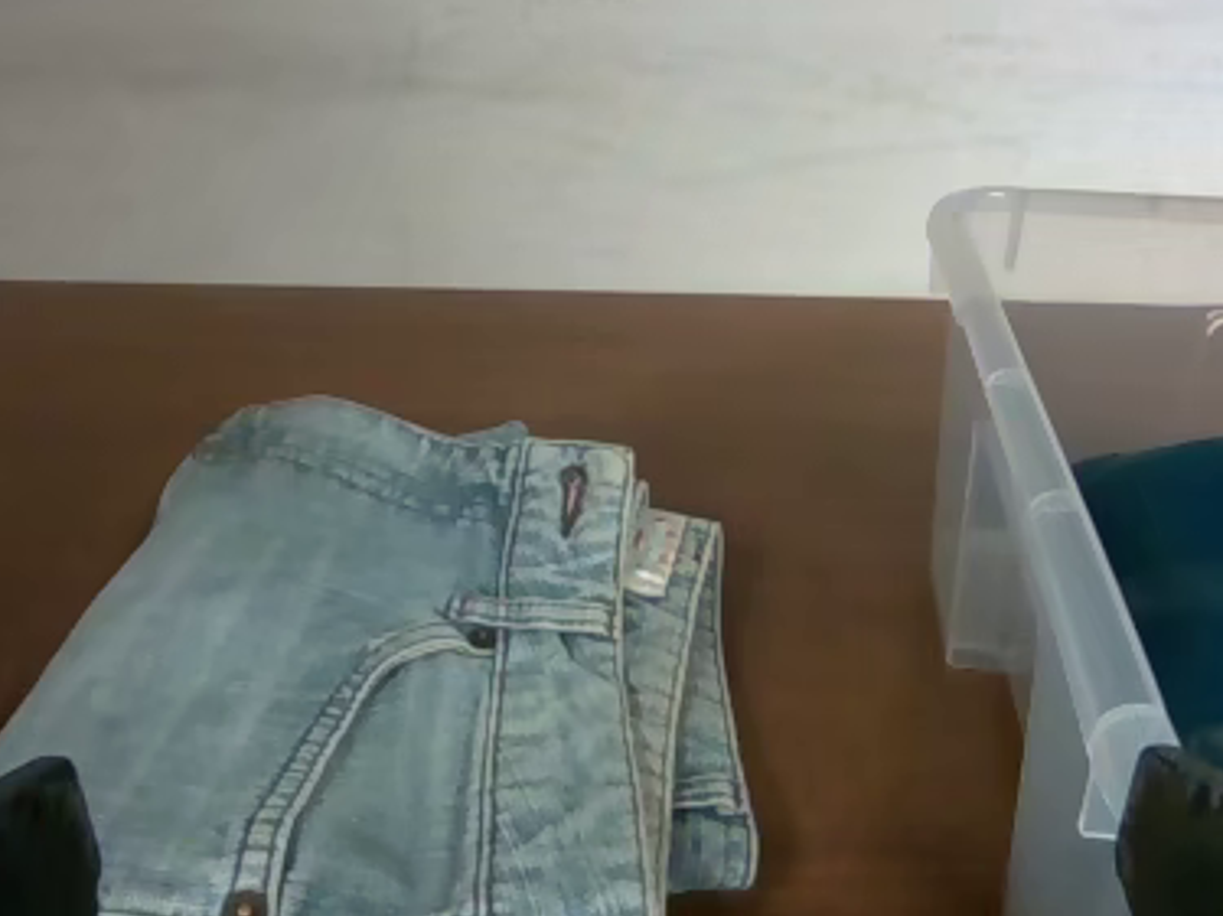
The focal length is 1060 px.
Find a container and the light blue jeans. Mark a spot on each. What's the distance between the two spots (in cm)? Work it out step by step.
Container: at (1169, 317), depth ≈ 36.0 cm
Light blue jeans: at (392, 728), depth ≈ 28.8 cm
Difference in the image plane ≈ 27.7 cm
Depth difference = 36.0 − 28.8 = 7.2 cm
Total distance = √(difference in the image plane² + depth difference²) = √(27.7² + 7.2²) = 28.6 cm
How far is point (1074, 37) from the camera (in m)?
0.547
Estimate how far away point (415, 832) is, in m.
0.255
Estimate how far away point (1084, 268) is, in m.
0.358
